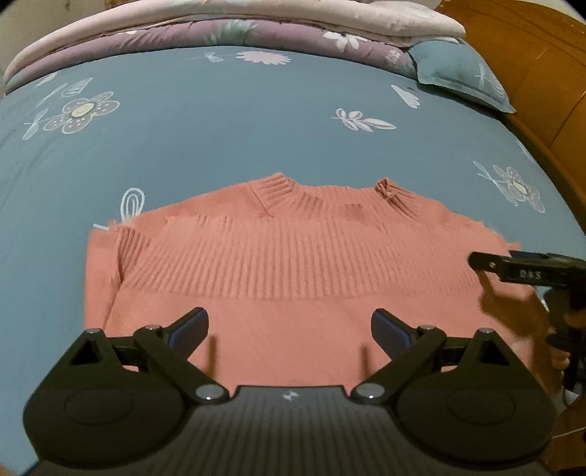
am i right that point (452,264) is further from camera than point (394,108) no
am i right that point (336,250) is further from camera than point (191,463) yes
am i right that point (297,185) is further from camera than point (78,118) no
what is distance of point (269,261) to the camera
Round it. 21cm
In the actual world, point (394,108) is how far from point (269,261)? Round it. 49cm
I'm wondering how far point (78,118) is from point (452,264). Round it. 61cm
